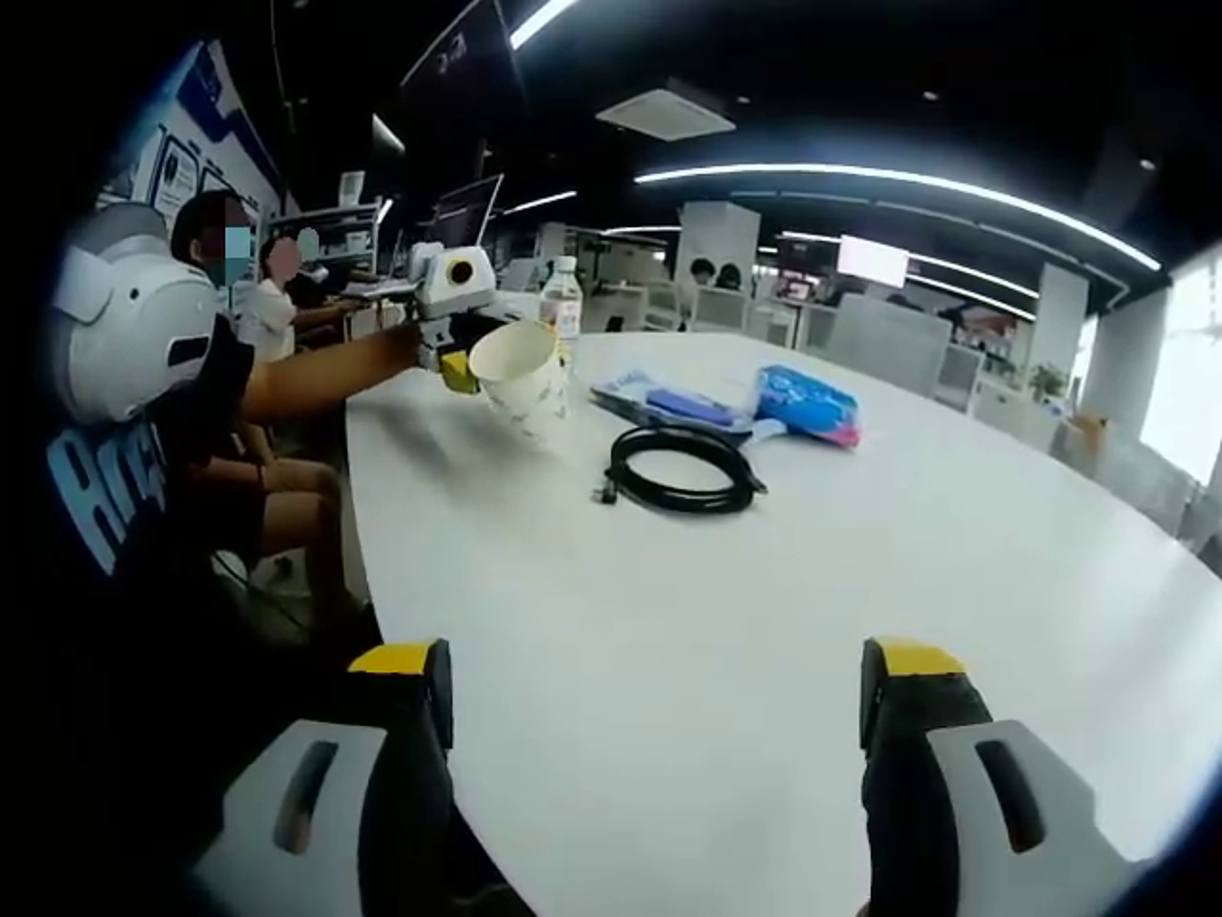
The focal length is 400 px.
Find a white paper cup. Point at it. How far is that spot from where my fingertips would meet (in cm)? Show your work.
Where the fingertips would meet: at (667, 625), depth ~ 12.8 cm
White paper cup: at (516, 362), depth ~ 29.6 cm
Ahead = object depth - fingertip depth = 29.6 - 12.8 = 16.8 cm
Right of the fingertips ~ -10.2 cm
Down from the fingertips ~ -13.2 cm
Total distance = sqrt(ahead**2 + right**2 + down**2) = sqrt(16.8**2 + (-10.2)**2 + (-13.2)**2) = 23.7 cm
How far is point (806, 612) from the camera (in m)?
0.207
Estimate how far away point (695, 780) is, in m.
0.117
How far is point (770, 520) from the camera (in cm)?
29.3
